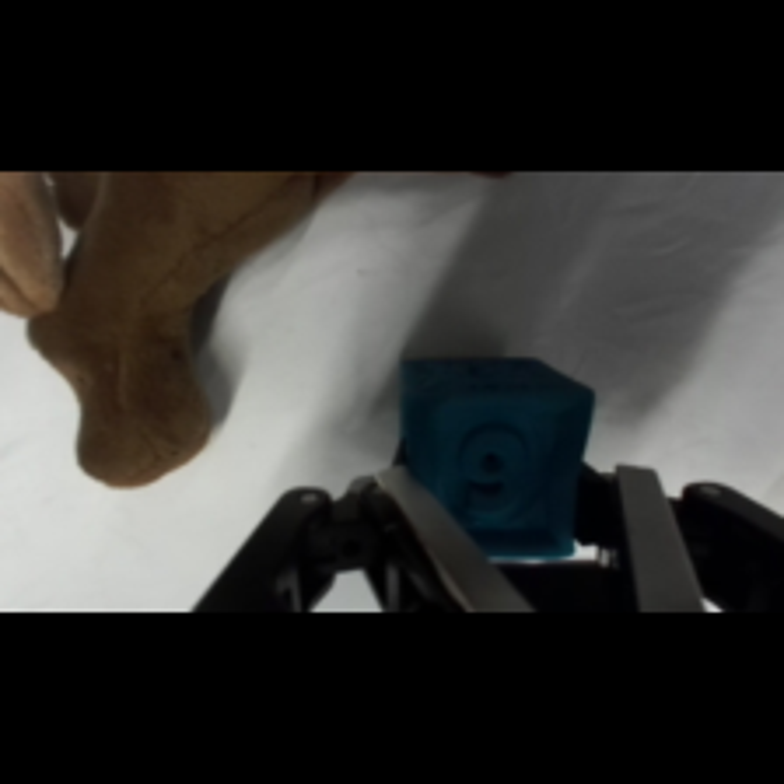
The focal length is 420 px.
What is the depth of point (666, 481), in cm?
19.3
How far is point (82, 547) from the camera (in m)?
0.195
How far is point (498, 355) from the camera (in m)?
0.178
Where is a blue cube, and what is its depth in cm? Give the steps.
Position in the image: (502, 446)
Edge pixels: (407, 460), (582, 460)
Span in the image = 582 - 407 = 175 px
True span ≈ 5.2 cm
Distance from the camera = focal length × true span / span in the image = 420 × 5.2 / 175 = 12.5 cm
